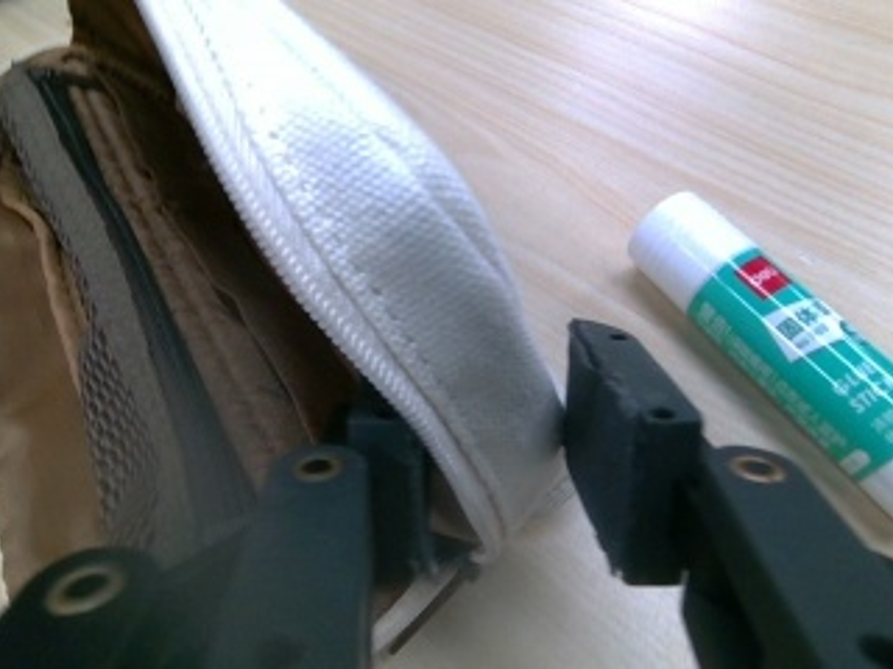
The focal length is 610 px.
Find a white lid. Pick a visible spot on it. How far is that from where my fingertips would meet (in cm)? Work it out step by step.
Where the fingertips would meet: pixel (493, 369), depth ≈ 11.2 cm
White lid: pixel (687, 241), depth ≈ 16.4 cm
Forward = object depth − fingertip depth = 16.4 − 11.2 = 5.2 cm
Right of the fingertips ≈ 5.7 cm
Down from the fingertips ≈ -3.2 cm
Total distance = √(forward² + right² + down²) = √(5.2² + 5.7² + (-3.2)²) = 8.4 cm
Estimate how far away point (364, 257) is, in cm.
7.5
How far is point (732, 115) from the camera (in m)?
0.221
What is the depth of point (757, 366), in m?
0.153
